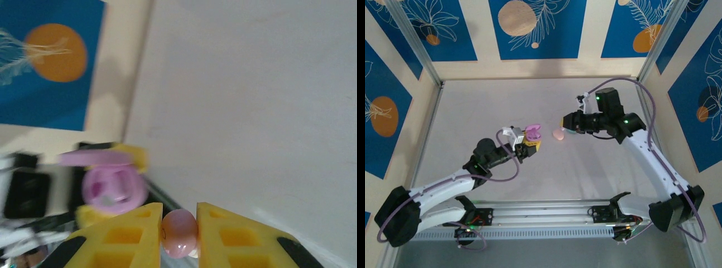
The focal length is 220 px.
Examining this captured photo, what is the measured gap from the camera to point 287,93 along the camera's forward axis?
0.341 metres

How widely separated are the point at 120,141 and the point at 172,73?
36.9 centimetres

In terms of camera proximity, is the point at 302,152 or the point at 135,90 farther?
the point at 135,90

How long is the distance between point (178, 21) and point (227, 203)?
18.84 inches

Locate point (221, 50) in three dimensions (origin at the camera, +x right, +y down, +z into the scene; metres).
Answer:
(0.092, -0.174, 0.459)

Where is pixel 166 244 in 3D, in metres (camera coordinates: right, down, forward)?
(-0.004, 0.043, 0.086)

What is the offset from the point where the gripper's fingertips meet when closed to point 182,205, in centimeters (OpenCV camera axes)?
(1.0, 13.4, 41.7)

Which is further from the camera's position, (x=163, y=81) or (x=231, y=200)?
(x=163, y=81)

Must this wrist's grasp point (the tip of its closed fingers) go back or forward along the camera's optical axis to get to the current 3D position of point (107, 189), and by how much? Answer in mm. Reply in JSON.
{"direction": "forward", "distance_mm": 83}

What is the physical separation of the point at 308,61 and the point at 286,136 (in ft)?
0.381

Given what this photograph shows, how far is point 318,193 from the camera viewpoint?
0.972 ft

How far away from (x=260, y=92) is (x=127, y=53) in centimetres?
53.3

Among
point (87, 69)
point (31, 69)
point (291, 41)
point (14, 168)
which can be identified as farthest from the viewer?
point (87, 69)

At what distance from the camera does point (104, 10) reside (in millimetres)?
675

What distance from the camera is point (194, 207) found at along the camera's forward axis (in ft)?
1.573

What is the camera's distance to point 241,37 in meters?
0.419

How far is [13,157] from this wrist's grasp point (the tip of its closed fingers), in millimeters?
178

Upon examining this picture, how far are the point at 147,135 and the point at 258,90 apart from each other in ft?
1.222

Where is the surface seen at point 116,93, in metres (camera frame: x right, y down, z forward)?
(-0.213, -0.144, 0.770)

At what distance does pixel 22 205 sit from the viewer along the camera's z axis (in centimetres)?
17.9

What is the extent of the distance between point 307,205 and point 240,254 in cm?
30.5

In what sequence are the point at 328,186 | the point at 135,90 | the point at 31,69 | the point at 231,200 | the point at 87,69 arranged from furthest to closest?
the point at 135,90, the point at 87,69, the point at 31,69, the point at 231,200, the point at 328,186

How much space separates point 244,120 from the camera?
399mm

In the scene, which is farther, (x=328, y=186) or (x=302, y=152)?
(x=302, y=152)

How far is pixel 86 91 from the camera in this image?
70.6cm

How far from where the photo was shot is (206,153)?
1.524 feet

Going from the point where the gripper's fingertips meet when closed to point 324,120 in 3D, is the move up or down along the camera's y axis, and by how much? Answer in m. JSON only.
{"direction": "up", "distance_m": 0.052}
